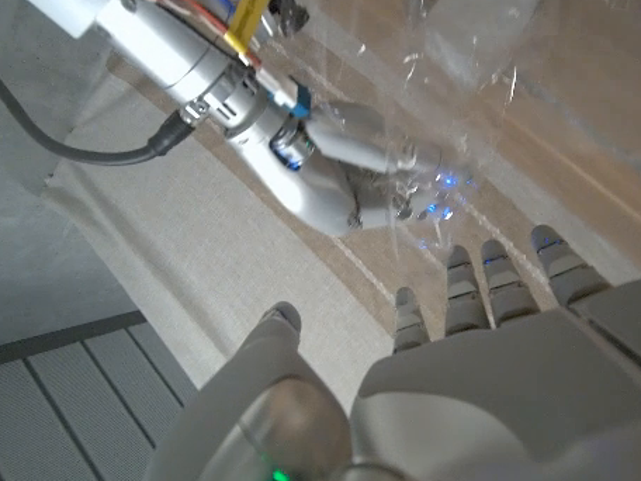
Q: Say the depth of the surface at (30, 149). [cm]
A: 101.5 cm
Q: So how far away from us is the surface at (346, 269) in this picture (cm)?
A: 61.3 cm
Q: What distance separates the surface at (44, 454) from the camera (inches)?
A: 42.7 in
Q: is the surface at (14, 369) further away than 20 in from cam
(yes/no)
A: yes
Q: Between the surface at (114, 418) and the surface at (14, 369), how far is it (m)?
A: 0.369 m
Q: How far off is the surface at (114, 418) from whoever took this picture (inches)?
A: 48.8 in
